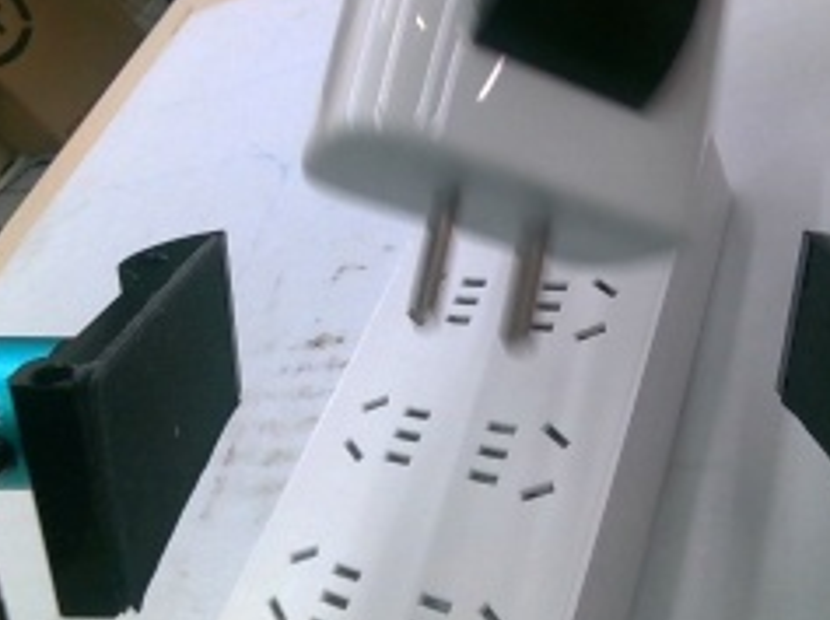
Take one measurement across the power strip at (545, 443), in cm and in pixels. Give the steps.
Actual size ≈ 8.9 cm
Opposite edges: (337, 390), (659, 472)
Size in the image = √((659 - 337)² + (472 - 390)²) = 332 px
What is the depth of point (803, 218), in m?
0.22
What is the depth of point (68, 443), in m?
0.07
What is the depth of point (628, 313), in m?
0.19
